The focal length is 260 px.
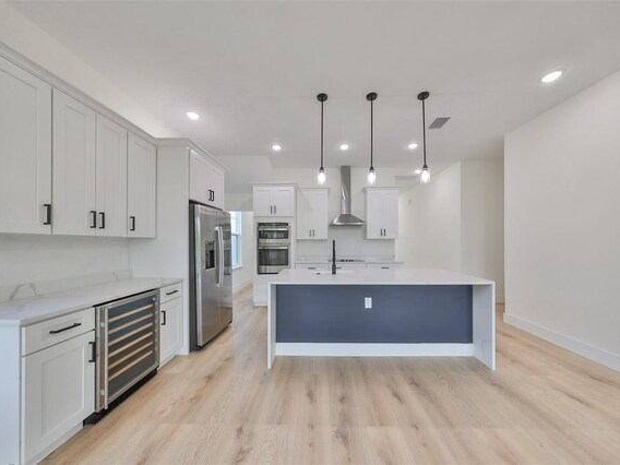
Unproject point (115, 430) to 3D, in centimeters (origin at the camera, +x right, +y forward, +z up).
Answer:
(-133, 179, -135)

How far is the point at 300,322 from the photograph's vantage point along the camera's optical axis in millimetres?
2991

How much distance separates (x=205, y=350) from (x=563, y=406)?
11.0 ft

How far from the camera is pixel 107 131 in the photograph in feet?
7.60

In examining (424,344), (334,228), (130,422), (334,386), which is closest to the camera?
(130,422)

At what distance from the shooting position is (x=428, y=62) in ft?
7.75

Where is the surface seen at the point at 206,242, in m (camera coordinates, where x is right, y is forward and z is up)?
(-1.25, 3.19, -0.13)

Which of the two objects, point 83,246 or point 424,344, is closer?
point 83,246

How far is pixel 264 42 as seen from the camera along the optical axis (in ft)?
6.98

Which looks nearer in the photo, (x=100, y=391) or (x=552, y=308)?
(x=100, y=391)

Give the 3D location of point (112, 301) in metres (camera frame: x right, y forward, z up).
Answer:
(-1.49, 1.99, -0.53)

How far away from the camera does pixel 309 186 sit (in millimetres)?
5766

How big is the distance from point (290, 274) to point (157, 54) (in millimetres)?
2400

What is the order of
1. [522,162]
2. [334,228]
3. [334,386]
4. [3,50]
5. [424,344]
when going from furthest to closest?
[334,228], [522,162], [424,344], [334,386], [3,50]

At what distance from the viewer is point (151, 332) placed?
2415mm

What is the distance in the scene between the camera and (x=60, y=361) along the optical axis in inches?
63.5

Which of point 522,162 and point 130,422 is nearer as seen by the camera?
point 130,422

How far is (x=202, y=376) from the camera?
2512 millimetres

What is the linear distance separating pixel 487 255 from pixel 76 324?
618cm

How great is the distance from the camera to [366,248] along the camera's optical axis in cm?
575

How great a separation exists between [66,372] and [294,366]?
1805 millimetres

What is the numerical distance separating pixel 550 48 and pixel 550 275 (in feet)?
8.37

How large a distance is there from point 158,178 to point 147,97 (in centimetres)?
90
